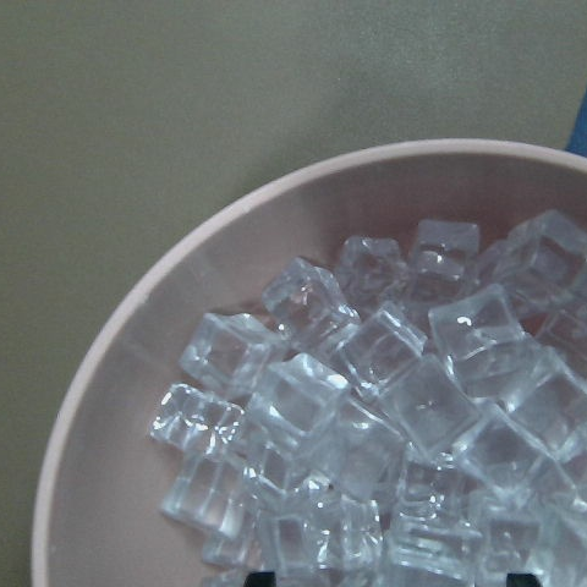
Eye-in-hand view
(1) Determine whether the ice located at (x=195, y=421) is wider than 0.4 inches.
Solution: Yes.
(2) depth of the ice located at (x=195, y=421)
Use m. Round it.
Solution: Approx. 0.18 metres.
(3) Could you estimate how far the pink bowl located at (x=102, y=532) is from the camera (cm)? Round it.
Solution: Approx. 15 centimetres.
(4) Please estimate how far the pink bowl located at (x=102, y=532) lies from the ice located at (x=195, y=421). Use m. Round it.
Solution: Approx. 0.04 metres.
